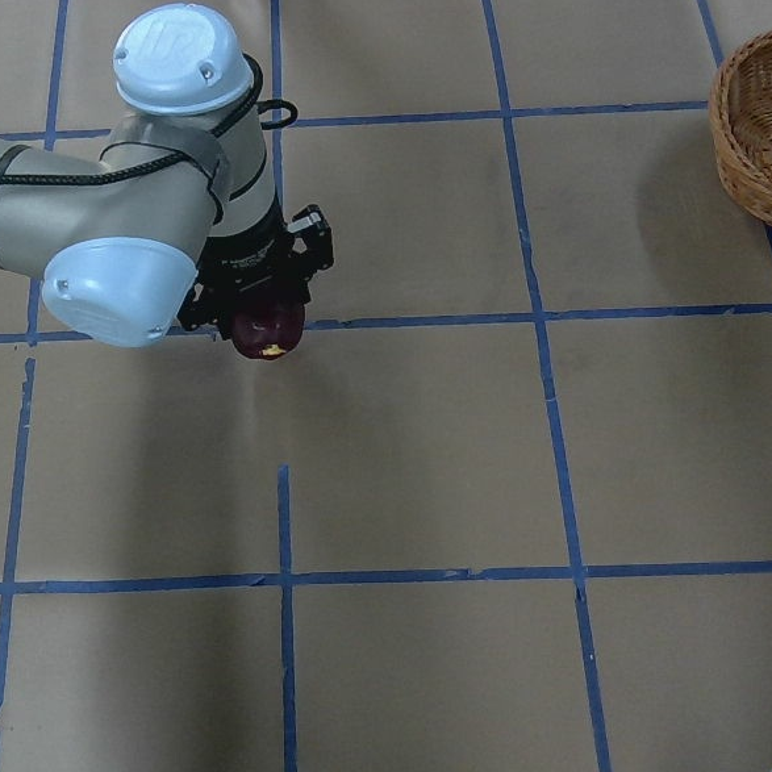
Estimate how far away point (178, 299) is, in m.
0.521
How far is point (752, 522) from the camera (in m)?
0.784
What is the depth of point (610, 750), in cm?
71.8
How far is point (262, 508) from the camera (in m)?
0.810
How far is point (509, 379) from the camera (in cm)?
84.8
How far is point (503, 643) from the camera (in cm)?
75.6
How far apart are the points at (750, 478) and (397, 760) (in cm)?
39.0
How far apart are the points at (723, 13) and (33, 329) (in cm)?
81.5
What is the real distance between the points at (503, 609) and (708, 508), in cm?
20.4
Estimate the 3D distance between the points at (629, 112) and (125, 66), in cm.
64.2
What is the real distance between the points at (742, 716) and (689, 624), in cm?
7.5
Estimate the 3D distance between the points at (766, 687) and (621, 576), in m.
0.133
